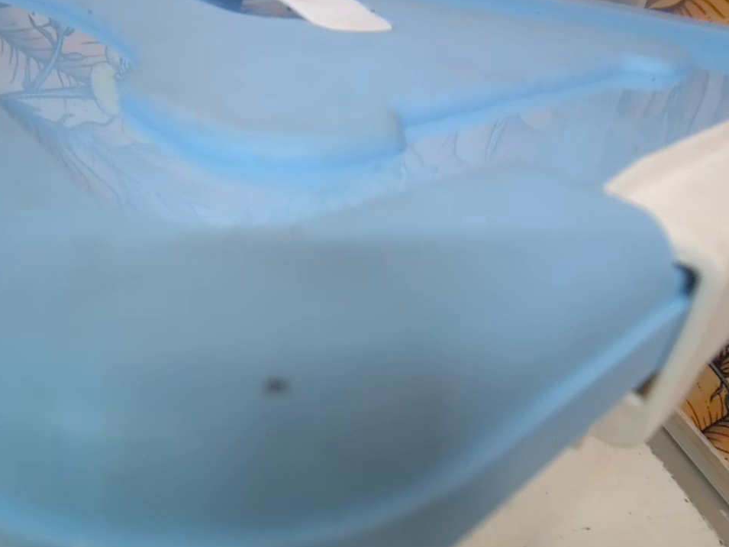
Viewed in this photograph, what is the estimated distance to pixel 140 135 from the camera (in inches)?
3.95

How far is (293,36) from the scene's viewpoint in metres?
0.141

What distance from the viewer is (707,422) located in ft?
1.102

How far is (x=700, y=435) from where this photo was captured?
336 mm

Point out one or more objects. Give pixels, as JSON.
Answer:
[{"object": "blue-lidded box", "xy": [210, 312]}]

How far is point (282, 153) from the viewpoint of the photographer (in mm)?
90

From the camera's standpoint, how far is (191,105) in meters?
0.099

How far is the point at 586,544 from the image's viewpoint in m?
0.223

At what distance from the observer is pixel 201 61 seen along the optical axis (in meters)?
0.122
